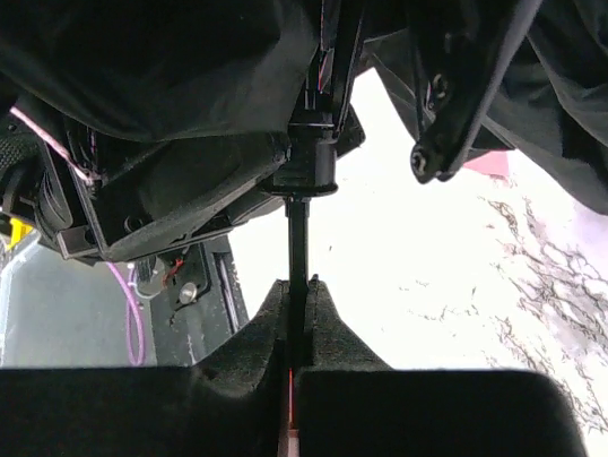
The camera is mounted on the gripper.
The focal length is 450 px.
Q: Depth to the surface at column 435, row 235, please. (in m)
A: 0.445 meters
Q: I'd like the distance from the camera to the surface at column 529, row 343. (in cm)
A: 35.9 centimeters
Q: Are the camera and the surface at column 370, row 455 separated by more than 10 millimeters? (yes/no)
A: yes
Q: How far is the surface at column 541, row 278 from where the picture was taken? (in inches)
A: 14.7 inches
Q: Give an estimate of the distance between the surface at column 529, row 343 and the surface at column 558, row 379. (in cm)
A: 3.4 centimeters
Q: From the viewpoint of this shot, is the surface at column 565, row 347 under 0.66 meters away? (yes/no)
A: yes
